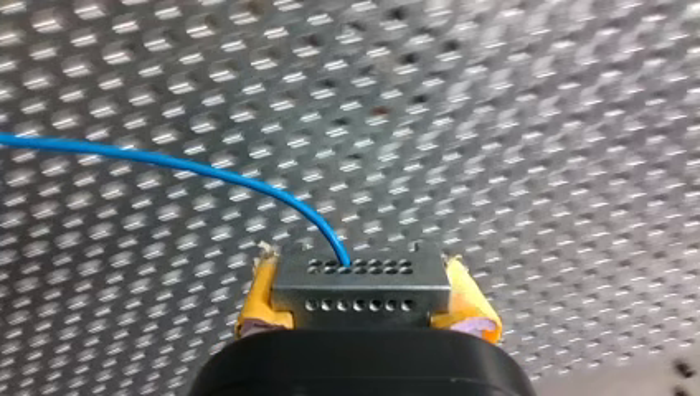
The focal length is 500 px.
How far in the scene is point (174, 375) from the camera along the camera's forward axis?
0.325 m

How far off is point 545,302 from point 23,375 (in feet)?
1.093

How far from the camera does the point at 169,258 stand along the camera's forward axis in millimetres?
275

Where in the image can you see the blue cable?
(165, 162)

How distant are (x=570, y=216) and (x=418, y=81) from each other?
11.6cm

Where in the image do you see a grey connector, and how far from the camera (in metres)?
(364, 273), 0.117 metres

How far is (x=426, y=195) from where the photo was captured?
26.2 centimetres

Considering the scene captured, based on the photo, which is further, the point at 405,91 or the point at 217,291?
the point at 217,291

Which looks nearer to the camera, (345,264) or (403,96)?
(345,264)

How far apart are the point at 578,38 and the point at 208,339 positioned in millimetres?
261

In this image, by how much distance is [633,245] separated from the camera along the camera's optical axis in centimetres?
28.4

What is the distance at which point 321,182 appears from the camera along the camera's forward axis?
0.834ft

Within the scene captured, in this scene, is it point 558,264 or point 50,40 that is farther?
point 558,264

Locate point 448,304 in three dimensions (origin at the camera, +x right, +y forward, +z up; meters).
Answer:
(0.022, 0.113, -0.021)

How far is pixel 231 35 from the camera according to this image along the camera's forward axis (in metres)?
0.215

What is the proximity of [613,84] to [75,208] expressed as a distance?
10.71 inches

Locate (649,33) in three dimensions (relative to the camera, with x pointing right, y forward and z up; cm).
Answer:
(13.3, 22.2, 8.0)

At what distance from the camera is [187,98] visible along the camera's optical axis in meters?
0.229

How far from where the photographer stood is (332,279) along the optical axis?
115 millimetres
